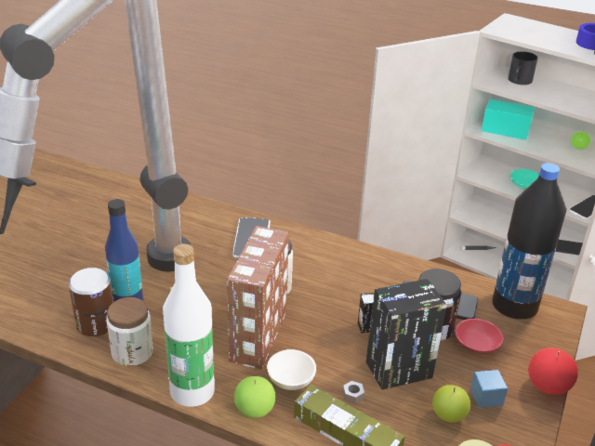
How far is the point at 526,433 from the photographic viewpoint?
129.7 centimetres

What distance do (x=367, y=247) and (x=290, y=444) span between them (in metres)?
0.549

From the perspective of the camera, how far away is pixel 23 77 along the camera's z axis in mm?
1260

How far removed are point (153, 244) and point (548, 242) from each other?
2.512 feet

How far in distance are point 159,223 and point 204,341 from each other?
38.2 cm

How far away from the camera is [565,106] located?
8.330 ft

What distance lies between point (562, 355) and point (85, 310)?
2.717ft

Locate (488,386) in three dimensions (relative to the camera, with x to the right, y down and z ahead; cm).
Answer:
(31.5, 27.1, 131.9)

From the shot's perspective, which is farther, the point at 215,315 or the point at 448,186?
the point at 448,186

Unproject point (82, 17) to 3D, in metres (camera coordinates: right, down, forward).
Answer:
(-0.347, -0.332, 1.257)

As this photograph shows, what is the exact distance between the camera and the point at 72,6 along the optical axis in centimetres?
124.5

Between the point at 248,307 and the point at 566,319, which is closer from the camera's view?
the point at 248,307

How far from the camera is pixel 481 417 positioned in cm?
132.0

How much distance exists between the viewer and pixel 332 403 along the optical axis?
127.7cm

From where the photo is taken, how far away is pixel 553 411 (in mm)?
1338

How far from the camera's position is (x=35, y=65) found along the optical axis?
1261 millimetres

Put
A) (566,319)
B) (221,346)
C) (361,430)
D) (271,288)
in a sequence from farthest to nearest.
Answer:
(566,319) → (221,346) → (271,288) → (361,430)
